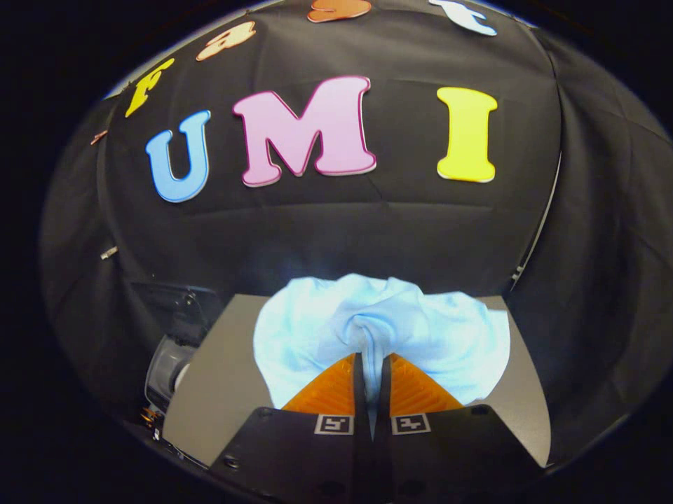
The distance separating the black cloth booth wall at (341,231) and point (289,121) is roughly thirty-five centimetres.
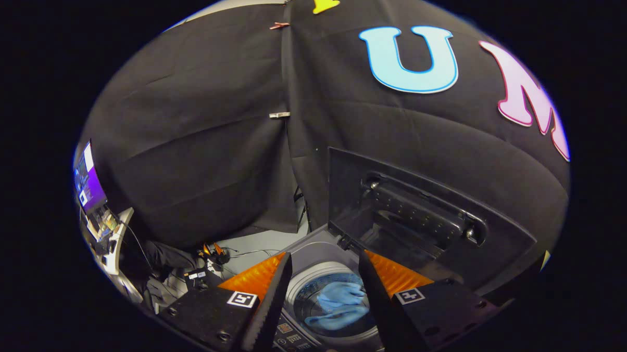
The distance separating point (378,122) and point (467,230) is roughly forty-nine centimetres.
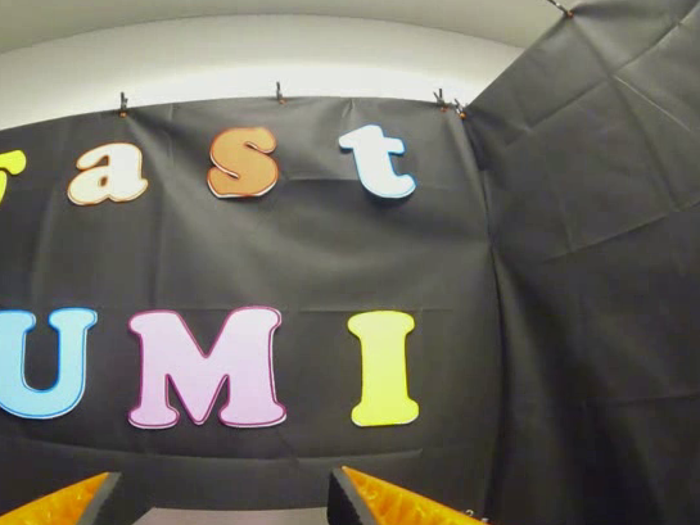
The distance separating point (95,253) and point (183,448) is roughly fifty-nine centimetres.
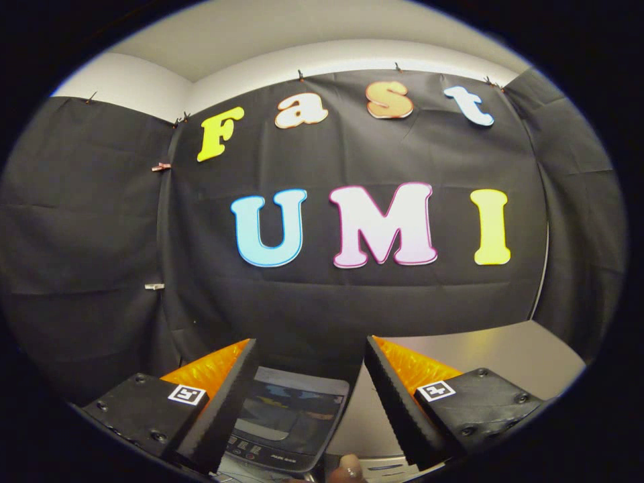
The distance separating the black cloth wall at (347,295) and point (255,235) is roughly forty-three centimetres.
